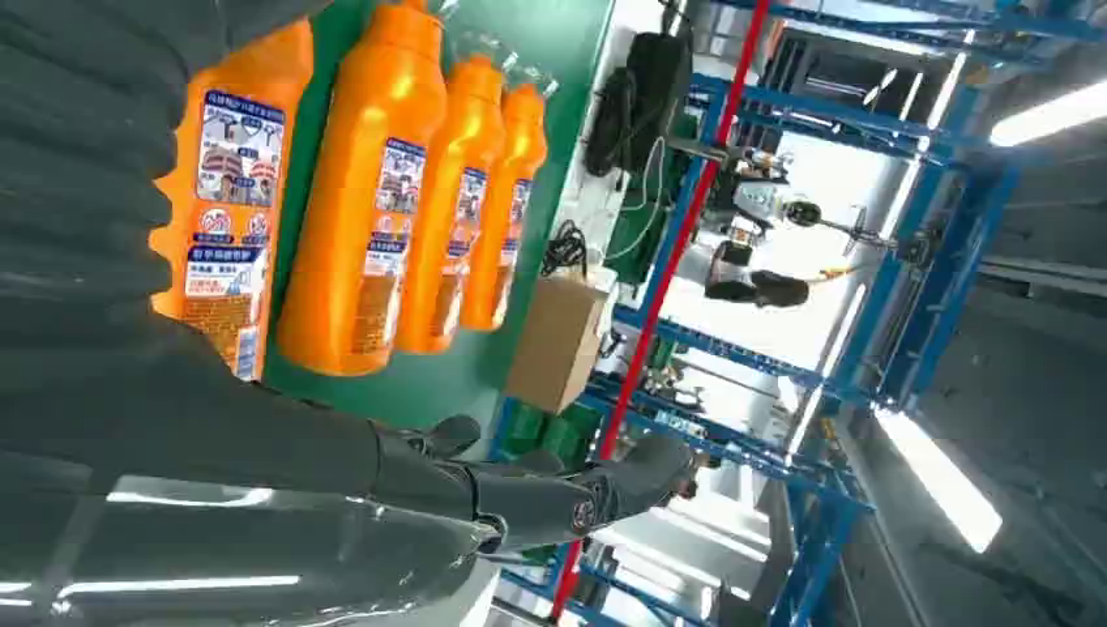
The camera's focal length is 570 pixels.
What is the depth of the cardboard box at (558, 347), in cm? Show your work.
Actual span ≈ 24.3 cm
Edge pixels: (540, 407), (578, 281)
Span in pixels = √((578 − 540)² + (407 − 281)²) = 132 px
Depth = focal length × actual span / span in pixels = 570 × 24.3 / 132 = 104.9 cm
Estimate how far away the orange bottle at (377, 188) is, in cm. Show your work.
Actual span ≈ 7.3 cm
Edge pixels: (314, 174), (418, 197)
Span in pixels = √((418 − 314)² + (197 − 174)²) = 107 px
Depth = focal length × actual span / span in pixels = 570 × 7.3 / 107 = 38.9 cm
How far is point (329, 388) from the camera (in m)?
0.527
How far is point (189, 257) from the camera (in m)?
0.270
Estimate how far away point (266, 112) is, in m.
0.285
